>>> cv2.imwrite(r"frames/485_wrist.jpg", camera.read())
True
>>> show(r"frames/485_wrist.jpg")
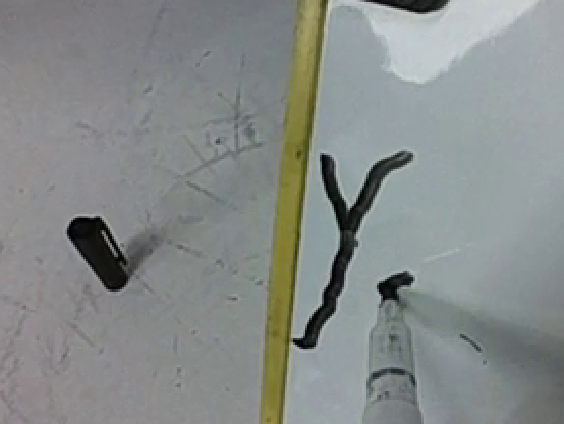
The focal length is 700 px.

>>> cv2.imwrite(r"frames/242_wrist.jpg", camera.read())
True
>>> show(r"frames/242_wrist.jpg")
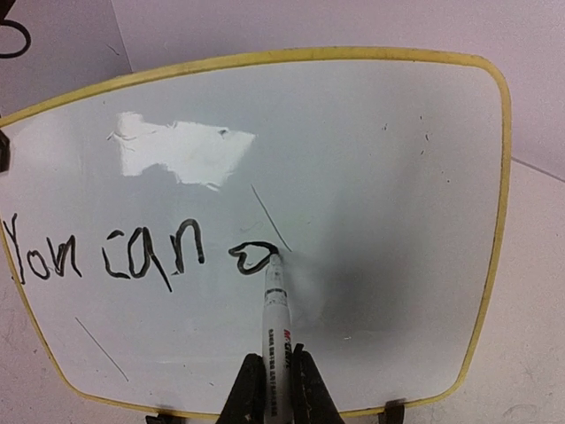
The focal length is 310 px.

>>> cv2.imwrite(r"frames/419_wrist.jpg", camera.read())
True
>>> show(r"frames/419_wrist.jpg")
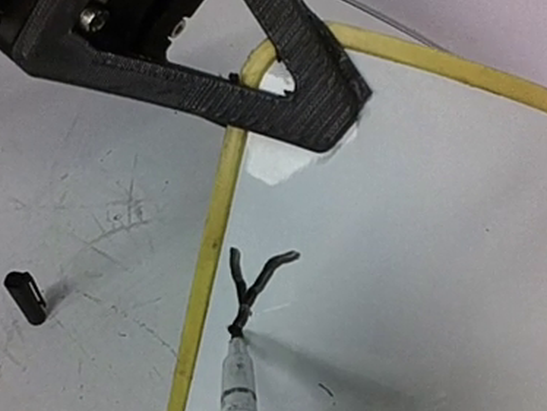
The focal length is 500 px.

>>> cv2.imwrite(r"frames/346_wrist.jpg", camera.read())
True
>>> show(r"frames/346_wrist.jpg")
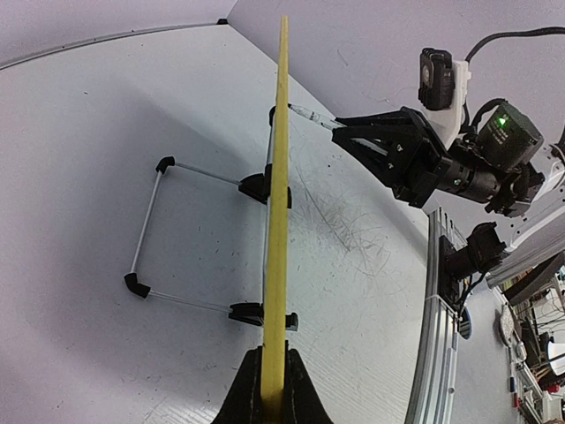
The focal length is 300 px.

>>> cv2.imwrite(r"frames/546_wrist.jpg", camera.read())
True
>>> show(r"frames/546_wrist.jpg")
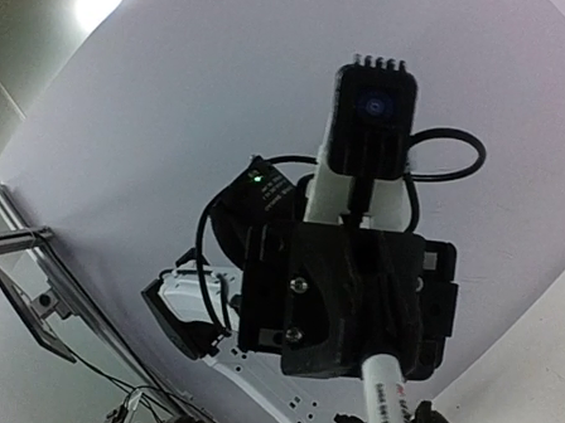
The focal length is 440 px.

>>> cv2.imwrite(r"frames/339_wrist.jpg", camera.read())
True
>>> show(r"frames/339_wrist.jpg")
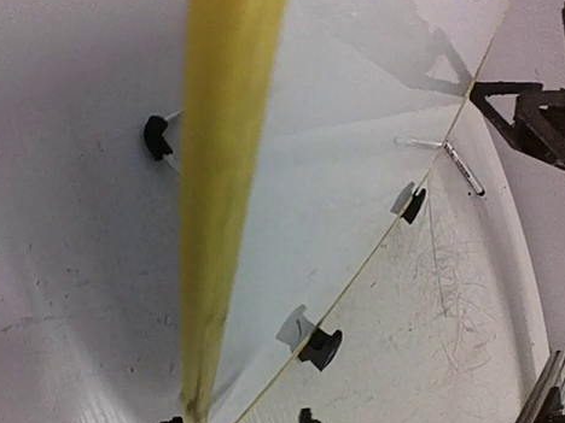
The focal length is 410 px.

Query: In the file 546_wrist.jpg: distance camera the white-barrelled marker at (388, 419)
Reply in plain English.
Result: Looking through the camera, the white-barrelled marker at (388, 419) is about 83 millimetres away.
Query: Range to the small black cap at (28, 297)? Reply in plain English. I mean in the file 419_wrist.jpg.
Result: The distance from the camera to the small black cap at (28, 297) comes out to 241 millimetres.
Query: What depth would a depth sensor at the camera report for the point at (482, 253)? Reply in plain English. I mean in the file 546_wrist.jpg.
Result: The estimated depth of the point at (482, 253) from the camera is 709 millimetres.
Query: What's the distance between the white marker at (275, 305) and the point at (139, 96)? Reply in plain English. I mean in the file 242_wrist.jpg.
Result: Taking depth into account, the white marker at (275, 305) and the point at (139, 96) are 100 millimetres apart.
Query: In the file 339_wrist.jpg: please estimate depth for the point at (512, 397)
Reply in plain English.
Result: From where the picture was taken, the point at (512, 397) is about 429 millimetres away.
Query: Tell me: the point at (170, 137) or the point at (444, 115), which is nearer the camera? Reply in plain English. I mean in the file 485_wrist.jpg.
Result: Of the point at (170, 137) and the point at (444, 115), the camera is closer to the point at (444, 115).
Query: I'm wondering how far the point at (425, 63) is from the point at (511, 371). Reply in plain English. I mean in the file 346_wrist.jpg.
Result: The Euclidean distance from the point at (511, 371) to the point at (425, 63) measures 817 millimetres.
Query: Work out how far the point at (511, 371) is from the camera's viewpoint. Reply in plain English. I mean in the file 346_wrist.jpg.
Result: The point at (511, 371) is at a depth of 544 millimetres.
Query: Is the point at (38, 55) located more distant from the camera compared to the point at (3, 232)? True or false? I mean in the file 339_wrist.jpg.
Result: True.
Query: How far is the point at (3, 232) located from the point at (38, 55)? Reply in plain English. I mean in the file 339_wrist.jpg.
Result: The real-world distance between the point at (3, 232) and the point at (38, 55) is approximately 103 millimetres.
